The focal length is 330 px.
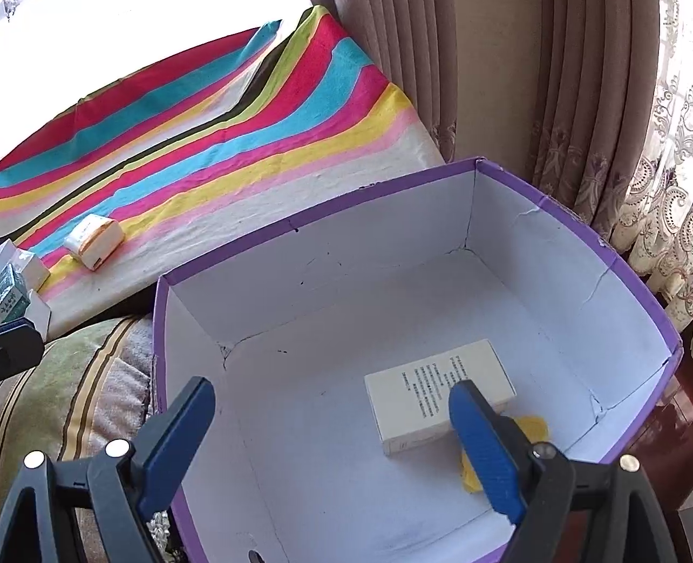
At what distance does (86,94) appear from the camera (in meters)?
0.492

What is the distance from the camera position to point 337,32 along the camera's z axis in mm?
353

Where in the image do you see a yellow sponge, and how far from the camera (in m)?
(535, 428), 0.191 m

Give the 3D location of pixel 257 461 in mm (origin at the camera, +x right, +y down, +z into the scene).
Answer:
(-70, 144, 231)

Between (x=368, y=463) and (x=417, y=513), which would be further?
(x=368, y=463)

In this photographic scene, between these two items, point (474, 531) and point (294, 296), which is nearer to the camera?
point (474, 531)

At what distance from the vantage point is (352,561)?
0.173 metres

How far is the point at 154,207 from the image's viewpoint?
1.018ft

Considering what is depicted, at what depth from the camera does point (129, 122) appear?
1.792 ft

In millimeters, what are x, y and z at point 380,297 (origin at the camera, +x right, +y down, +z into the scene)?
(33, 16, 323)

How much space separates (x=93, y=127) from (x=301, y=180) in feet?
2.018

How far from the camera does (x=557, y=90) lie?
24.37 inches

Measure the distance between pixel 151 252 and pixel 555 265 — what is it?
0.349 m

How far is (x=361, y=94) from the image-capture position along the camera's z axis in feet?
1.147

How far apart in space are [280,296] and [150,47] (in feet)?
2.284

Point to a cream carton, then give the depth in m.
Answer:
(435, 390), 0.205 m

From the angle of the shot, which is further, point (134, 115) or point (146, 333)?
point (134, 115)

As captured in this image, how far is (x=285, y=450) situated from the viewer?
0.235 metres

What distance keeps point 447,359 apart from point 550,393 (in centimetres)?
11.4
